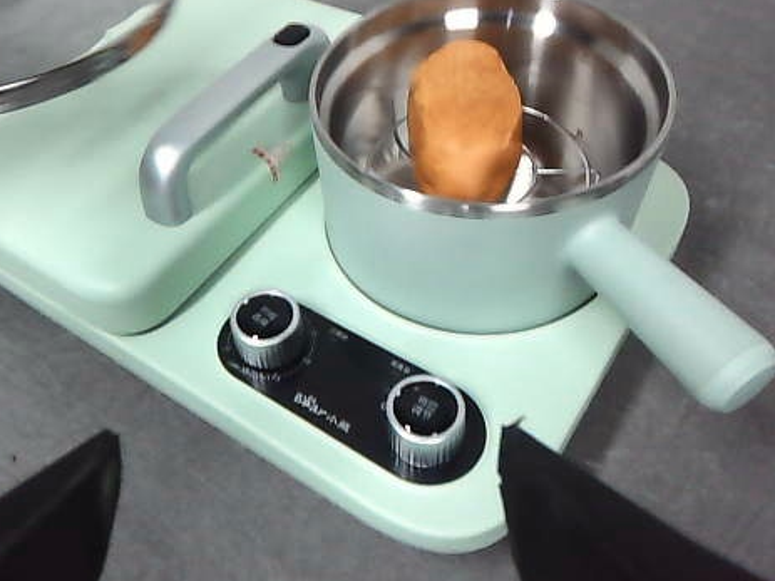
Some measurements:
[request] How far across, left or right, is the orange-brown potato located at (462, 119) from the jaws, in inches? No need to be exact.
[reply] Right by 3 in
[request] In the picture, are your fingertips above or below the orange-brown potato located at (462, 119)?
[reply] Below
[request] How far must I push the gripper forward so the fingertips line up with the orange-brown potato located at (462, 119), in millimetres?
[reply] 231 mm
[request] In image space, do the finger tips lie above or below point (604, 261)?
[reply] Below
